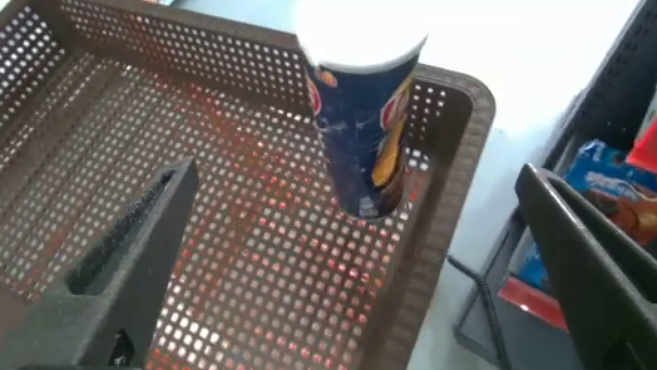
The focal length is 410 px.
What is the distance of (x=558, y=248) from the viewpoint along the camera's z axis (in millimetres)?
106

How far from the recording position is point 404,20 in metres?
0.208

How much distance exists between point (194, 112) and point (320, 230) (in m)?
0.212

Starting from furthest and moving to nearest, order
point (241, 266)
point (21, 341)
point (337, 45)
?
point (241, 266) > point (337, 45) > point (21, 341)

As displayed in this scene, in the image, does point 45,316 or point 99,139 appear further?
point 99,139

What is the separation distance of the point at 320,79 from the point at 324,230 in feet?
0.637

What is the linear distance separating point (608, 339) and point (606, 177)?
1.983 feet

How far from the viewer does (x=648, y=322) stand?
75 millimetres

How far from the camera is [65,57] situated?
21.38 inches

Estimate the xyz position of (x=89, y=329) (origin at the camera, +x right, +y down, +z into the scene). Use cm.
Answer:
(-4.2, 2.5, 7.0)

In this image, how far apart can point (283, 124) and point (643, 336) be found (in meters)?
0.399

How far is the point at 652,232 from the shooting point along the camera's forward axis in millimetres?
598

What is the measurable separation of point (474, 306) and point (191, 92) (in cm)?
87.2

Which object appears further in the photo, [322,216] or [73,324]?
[322,216]

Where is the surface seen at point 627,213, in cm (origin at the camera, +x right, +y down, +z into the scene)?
(43.2, 4.2, 59.0)

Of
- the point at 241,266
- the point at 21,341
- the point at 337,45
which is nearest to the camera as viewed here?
the point at 21,341

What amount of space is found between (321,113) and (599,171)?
0.524 metres

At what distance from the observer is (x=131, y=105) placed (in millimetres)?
494

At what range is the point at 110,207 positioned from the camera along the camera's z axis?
1.419 ft

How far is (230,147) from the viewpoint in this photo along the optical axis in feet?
1.465

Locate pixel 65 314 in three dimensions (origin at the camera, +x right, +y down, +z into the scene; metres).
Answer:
(-0.047, 0.023, 0.072)

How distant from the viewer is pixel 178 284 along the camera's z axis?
384 mm

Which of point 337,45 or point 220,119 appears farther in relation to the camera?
point 220,119
